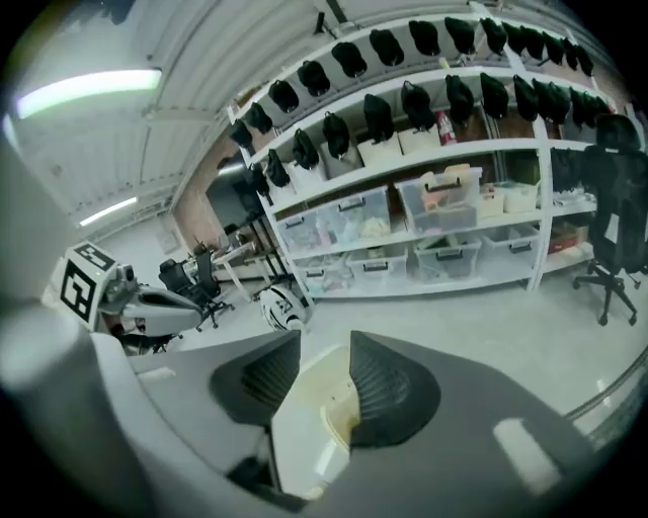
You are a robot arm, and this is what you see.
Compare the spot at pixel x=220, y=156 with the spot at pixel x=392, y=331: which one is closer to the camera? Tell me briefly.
It's the spot at pixel x=392, y=331.
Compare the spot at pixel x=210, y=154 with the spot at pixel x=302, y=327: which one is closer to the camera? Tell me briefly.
It's the spot at pixel x=302, y=327.
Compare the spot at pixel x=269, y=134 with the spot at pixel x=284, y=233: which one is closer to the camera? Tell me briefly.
It's the spot at pixel x=284, y=233.
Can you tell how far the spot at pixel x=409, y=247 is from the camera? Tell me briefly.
Roughly 99.5 centimetres.
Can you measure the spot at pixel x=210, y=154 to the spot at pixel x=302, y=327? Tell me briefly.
Looks like 298.4 centimetres.
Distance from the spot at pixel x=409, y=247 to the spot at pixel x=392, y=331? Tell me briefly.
That's roughly 60.2 centimetres.
